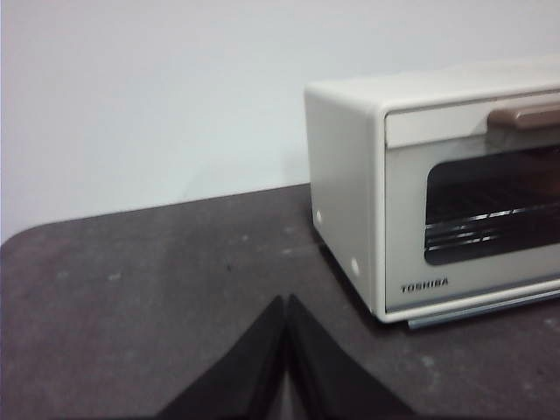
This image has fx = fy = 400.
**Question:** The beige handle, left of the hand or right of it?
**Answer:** Right

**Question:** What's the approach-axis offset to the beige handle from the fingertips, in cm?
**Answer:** 15.7 centimetres

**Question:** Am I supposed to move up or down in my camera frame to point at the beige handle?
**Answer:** Up

